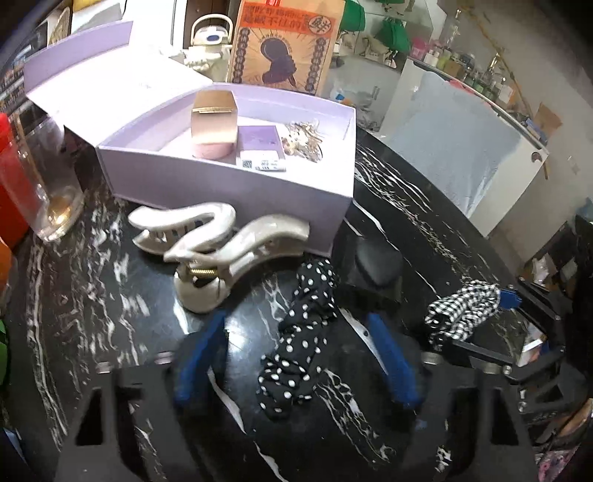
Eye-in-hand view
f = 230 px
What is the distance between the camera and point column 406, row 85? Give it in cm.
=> I'd say 117.6 centimetres.
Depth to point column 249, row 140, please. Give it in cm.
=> Point column 249, row 140 sits about 22.4 centimetres away.
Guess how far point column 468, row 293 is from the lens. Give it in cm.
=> Depth: 13.1 centimetres.
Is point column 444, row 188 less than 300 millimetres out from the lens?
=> No.
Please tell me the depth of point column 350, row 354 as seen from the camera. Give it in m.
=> It's 0.131 metres away.
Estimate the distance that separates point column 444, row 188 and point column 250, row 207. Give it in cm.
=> About 76.0 centimetres apart.
